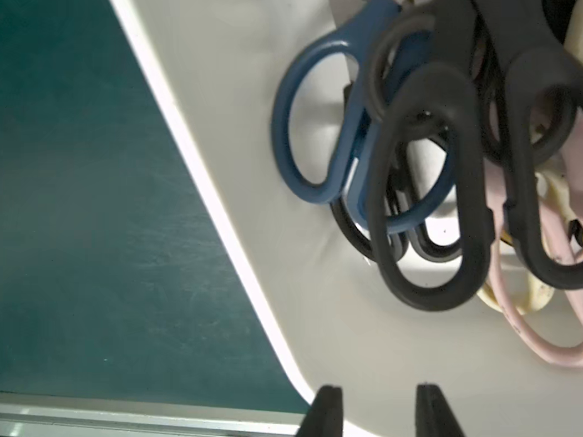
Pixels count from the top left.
point 421,405 z distance from camera (meters): 0.087
measured depth of point 116,206 (meters): 0.225
point 164,352 depth value (meters): 0.270
point-to-point distance point 573,45–point 315,317 (meters): 0.125
point 573,45 depth value (meters): 0.100
point 168,207 depth beyond point 315,317 (meters): 0.066
